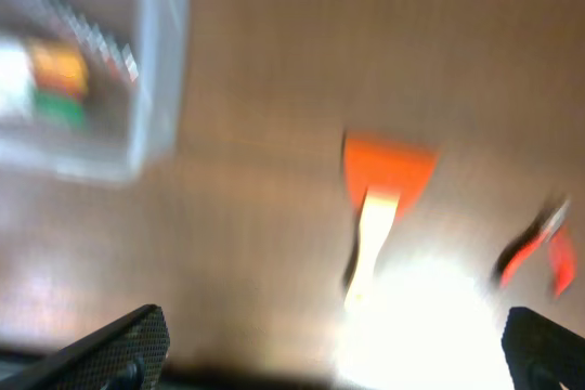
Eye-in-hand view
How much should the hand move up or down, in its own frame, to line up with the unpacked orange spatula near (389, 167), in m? Move the gripper 0.057 m down.
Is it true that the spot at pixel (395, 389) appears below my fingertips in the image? Yes.
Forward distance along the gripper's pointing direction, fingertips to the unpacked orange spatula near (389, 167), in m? 0.276 m along the approach axis.
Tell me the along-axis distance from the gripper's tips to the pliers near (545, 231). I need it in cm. Close to 26.5 cm.
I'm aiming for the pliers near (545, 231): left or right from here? Looks like right.
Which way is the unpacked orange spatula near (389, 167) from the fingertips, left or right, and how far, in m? 0.059 m right, approximately.
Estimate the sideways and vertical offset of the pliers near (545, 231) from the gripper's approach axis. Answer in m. Move 0.235 m right and 0.127 m down.
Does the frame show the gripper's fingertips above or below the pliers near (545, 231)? In the frame, the gripper's fingertips are below the pliers near (545, 231).
